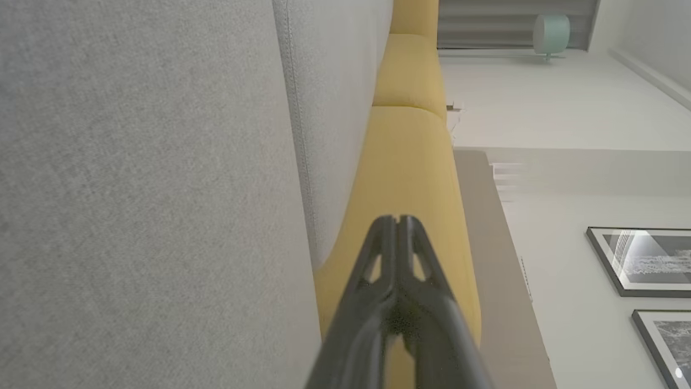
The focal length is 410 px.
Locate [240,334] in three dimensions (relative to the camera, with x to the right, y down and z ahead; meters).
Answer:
(-0.075, 0.101, 0.308)

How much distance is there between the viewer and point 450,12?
3517 mm

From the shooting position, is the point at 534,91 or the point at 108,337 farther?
the point at 534,91

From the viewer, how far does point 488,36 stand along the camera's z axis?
3583 millimetres

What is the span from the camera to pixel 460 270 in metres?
0.932

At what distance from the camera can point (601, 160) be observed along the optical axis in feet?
6.550

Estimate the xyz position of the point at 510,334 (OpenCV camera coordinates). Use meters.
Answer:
(0.466, 0.397, 1.118)

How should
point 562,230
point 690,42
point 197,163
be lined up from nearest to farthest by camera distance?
point 197,163, point 562,230, point 690,42

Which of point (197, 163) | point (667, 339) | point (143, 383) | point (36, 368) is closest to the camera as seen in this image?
point (36, 368)

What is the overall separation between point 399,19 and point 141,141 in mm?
2815

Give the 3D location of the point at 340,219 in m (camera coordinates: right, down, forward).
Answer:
(-0.010, 0.055, 0.912)

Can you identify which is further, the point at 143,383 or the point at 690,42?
the point at 690,42

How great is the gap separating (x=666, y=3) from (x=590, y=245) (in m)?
2.322

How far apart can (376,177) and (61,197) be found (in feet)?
3.596

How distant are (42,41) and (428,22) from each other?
2.860 m

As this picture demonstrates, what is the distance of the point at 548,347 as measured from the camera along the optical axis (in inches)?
54.39

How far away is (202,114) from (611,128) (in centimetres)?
249.8

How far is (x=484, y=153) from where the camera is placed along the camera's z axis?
2029 millimetres

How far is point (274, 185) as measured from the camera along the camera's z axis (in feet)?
1.243

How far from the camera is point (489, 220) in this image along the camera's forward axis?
61.35 inches

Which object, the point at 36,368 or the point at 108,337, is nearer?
the point at 36,368

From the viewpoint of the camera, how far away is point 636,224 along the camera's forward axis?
6.196 feet

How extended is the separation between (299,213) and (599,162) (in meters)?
2.047
